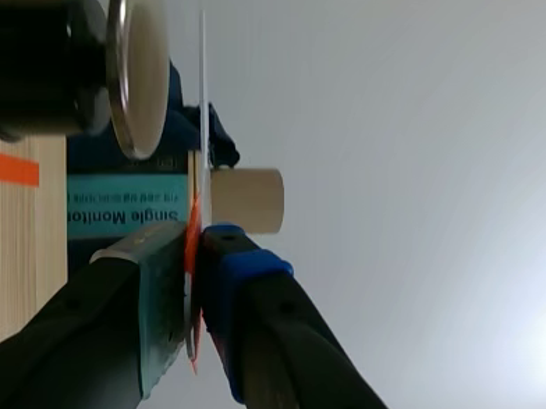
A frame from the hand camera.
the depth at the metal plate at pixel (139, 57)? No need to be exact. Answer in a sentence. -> From where the picture was taken, the metal plate at pixel (139, 57) is about 13 cm away.
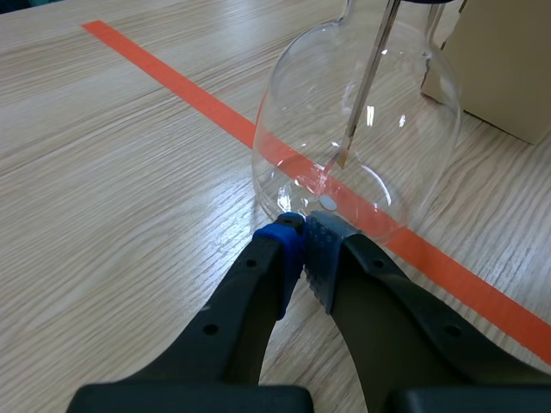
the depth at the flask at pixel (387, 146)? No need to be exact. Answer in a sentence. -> From where the picture was taken, the flask at pixel (387, 146) is about 15 cm away.
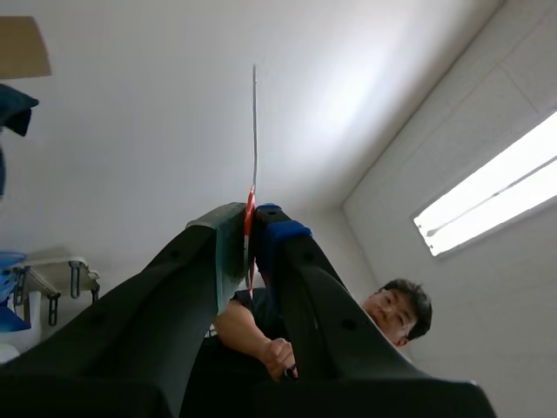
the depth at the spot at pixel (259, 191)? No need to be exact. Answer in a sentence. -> From where the picture was taken, the spot at pixel (259, 191) is about 206 cm away.
